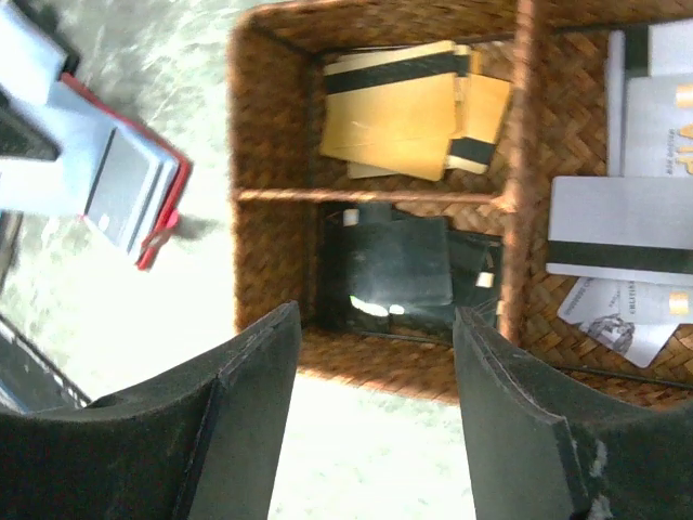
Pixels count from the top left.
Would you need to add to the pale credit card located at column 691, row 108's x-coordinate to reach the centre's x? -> no
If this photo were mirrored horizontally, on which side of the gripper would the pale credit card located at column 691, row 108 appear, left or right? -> left
